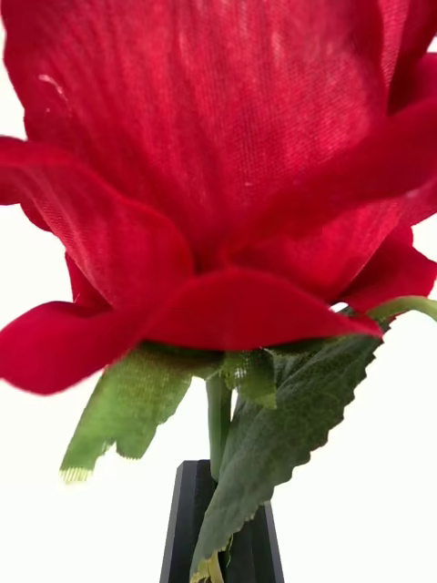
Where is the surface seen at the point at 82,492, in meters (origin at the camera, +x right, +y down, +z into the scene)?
(-0.096, 0.145, 0.258)

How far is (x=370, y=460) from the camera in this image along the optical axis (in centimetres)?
33.4

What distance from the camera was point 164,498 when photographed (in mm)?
275

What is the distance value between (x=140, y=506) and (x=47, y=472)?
0.073 meters

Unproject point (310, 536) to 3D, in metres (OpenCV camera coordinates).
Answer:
(0.086, 0.217, 0.315)

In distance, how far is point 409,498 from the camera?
353 mm

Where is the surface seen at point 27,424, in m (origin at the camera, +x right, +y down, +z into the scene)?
(-0.129, 0.091, 0.245)

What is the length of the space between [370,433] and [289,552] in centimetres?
12.8

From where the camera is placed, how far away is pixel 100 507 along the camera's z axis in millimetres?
262

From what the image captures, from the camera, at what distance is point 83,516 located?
260 millimetres

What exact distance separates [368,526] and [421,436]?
10.1cm

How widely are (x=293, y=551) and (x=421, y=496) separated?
14.9cm

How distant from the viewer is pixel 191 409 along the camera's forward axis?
10.94 inches

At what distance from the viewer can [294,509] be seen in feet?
1.021

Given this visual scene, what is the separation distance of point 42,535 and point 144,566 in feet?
0.265

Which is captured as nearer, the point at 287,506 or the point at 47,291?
the point at 47,291

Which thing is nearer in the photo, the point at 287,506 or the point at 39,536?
the point at 39,536

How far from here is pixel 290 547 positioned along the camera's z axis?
0.311 m

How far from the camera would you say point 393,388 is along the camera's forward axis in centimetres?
34.5

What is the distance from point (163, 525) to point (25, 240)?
0.775 ft
